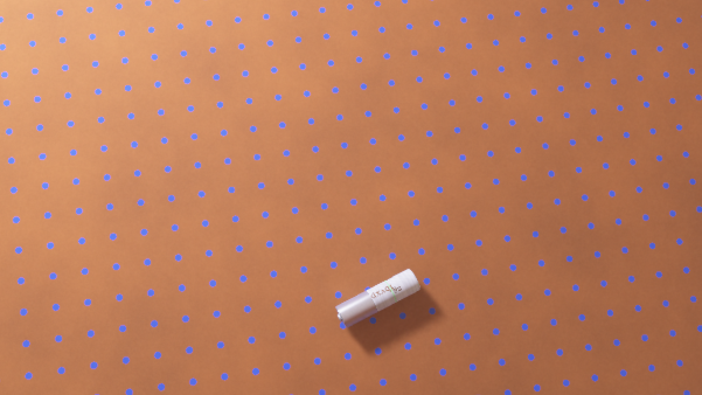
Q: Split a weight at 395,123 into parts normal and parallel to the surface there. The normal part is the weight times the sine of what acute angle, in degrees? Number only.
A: 90
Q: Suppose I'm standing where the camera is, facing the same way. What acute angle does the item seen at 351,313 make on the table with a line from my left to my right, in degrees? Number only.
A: 27
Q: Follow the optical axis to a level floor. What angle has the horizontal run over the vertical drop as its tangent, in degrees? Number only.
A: 13
